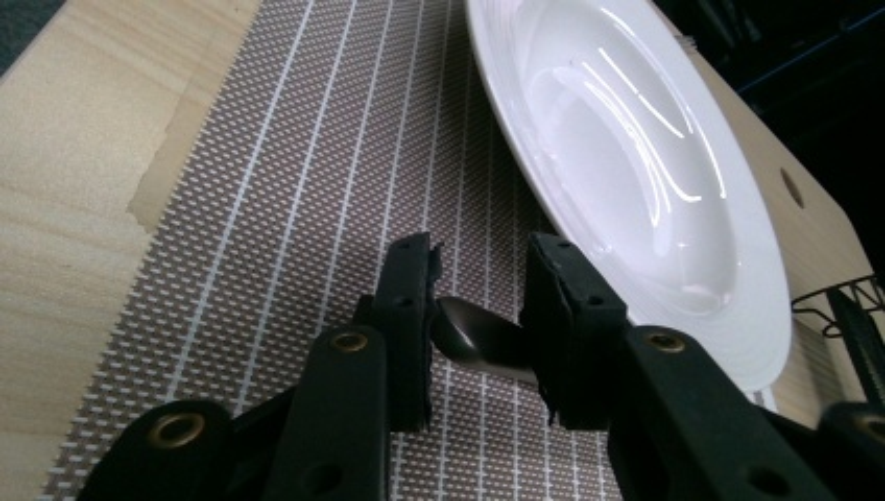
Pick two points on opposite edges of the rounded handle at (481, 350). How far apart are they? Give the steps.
Real size ≈ 1.2 cm
Opposite edges: (476, 370), (492, 314)
Apparent size = √((492 - 476)² + (370 - 314)²) = 58 px
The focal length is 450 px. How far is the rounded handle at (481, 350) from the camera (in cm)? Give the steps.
Depth = focal length · real size / apparent size = 450 · 1.2 / 58 = 9.3 cm
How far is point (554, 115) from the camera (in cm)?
20.0
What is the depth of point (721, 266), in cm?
21.3
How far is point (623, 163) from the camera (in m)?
0.23
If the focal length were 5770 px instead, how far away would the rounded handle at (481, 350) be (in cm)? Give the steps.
Depth = focal length · real size / apparent size = 5770 · 1.2 / 58 = 119.4 cm
